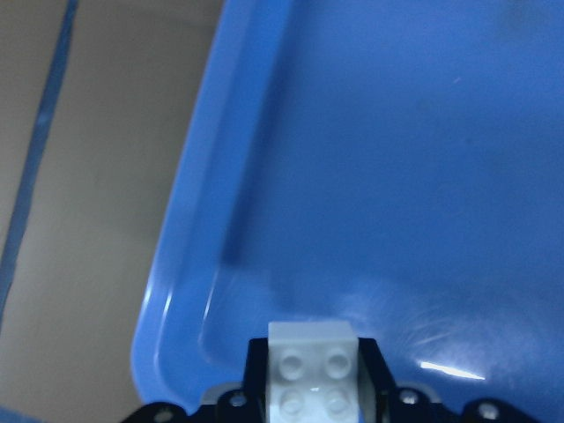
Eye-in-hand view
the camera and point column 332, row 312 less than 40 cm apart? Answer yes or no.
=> Yes
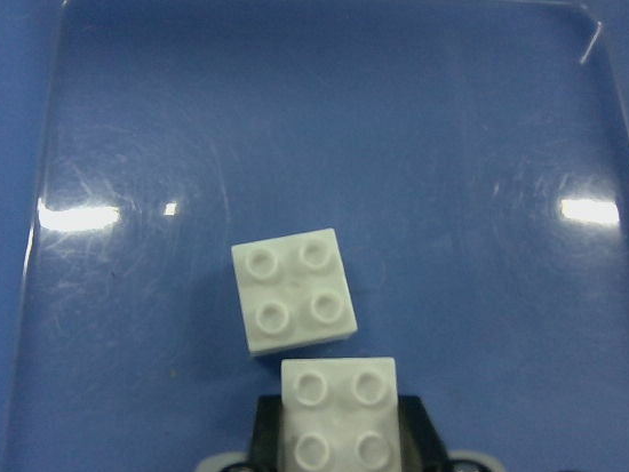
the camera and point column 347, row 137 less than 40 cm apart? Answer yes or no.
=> Yes
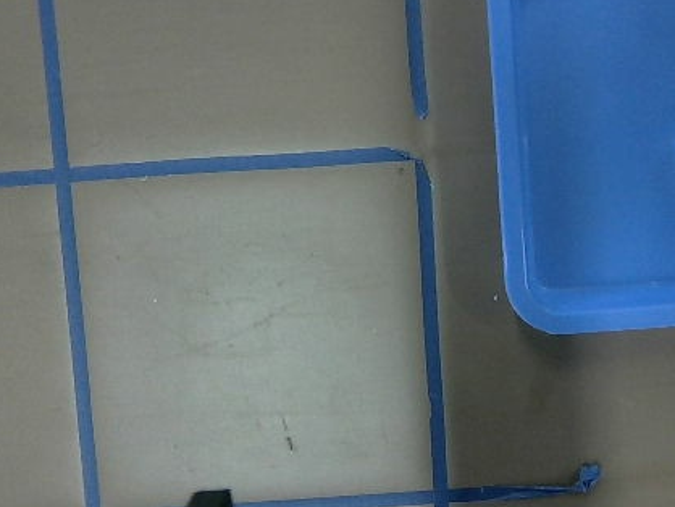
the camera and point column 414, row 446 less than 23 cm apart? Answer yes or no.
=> No
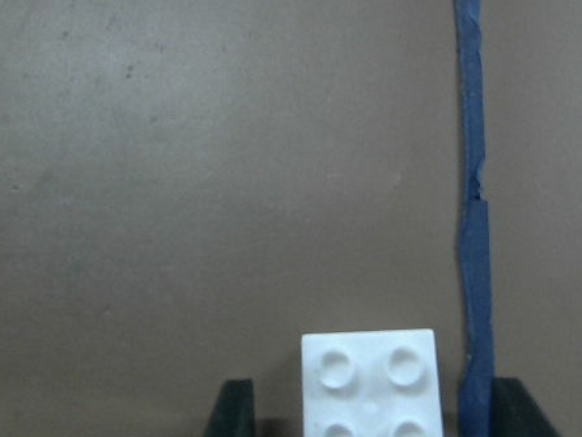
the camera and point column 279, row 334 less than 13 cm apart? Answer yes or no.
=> No
